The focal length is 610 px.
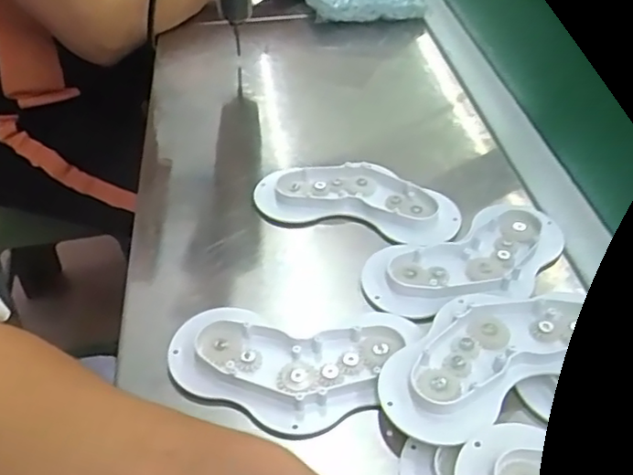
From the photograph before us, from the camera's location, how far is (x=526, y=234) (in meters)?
0.415

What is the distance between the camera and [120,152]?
28.92 inches

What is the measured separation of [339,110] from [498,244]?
1.565 feet

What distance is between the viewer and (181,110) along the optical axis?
1.902 ft

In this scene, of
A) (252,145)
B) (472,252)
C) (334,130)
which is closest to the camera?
(472,252)

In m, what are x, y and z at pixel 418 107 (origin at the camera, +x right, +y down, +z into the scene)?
(0.144, -0.183, 0.856)

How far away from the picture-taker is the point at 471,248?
411 millimetres

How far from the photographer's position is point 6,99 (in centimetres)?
73.4

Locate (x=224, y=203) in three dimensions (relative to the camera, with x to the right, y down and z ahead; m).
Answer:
(-0.070, -0.026, 0.465)

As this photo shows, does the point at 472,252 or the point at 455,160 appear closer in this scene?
the point at 472,252

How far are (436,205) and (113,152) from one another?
0.457m

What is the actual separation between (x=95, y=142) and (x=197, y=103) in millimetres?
217

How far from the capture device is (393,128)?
907 millimetres

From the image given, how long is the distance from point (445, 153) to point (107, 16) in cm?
56.1

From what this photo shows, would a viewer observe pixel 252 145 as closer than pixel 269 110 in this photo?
Yes

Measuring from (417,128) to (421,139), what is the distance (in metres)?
0.028

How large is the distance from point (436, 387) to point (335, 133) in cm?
63.9

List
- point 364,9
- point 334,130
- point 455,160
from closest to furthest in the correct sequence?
point 364,9 < point 334,130 < point 455,160

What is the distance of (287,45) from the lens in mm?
722

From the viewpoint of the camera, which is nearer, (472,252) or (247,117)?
(472,252)

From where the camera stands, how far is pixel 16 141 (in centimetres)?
75.9

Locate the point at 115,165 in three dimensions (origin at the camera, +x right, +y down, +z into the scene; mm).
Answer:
(-245, -88, 742)

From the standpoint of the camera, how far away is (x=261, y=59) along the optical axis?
0.751 metres
